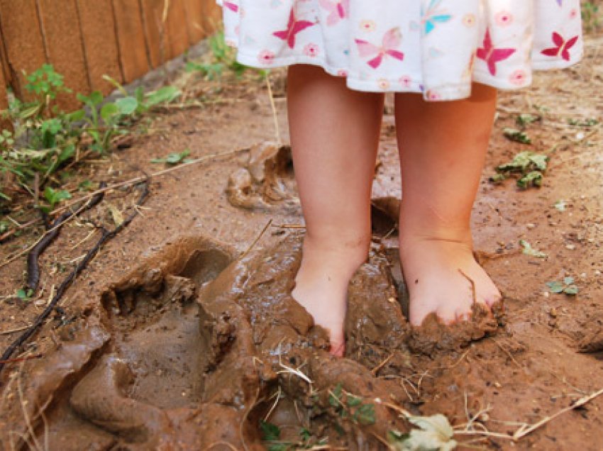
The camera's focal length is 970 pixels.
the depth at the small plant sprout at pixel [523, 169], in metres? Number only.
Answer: 0.978
